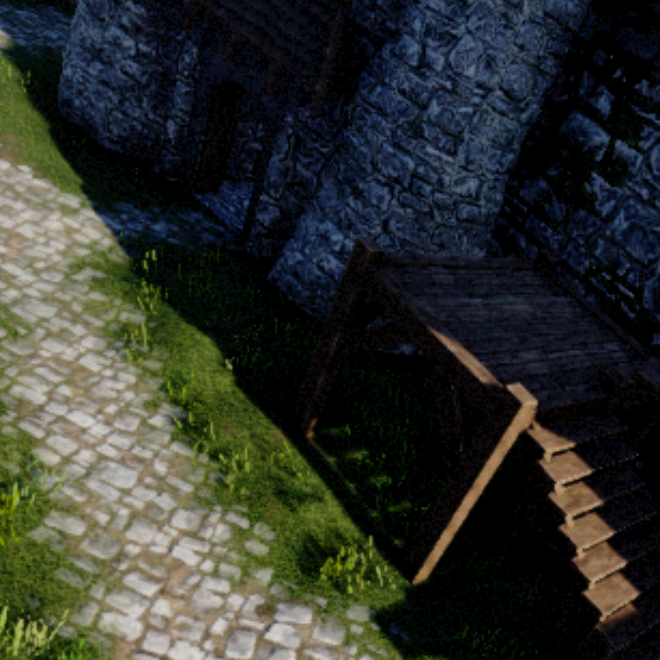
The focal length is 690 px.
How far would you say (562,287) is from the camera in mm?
11037

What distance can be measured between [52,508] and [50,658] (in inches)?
93.7

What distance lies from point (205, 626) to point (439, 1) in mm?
9820

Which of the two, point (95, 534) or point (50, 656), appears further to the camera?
point (95, 534)

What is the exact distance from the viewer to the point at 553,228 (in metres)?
13.1

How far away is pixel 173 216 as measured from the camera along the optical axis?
1632 centimetres

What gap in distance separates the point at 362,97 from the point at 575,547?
29.4ft

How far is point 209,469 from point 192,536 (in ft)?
4.44

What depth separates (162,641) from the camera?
7186mm

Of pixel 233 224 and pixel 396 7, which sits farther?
pixel 233 224

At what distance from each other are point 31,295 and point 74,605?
6324mm

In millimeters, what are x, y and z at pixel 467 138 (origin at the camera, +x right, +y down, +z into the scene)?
(2323, -3040, 11828)

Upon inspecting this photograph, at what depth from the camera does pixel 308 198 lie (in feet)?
49.2

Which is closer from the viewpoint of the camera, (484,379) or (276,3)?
(484,379)

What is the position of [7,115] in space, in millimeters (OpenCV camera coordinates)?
(-6852, -4444, 17648)

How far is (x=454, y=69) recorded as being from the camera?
456 inches

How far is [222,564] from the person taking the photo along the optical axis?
8336mm

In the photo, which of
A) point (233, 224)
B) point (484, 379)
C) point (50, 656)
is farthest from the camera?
point (233, 224)

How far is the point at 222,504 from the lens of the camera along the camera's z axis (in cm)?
924

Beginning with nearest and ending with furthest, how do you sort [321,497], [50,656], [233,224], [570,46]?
1. [50,656]
2. [321,497]
3. [570,46]
4. [233,224]

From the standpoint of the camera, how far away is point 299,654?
7.35 meters

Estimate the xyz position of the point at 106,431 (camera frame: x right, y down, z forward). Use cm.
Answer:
(-297, 144, 984)

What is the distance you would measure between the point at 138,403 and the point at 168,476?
1577mm
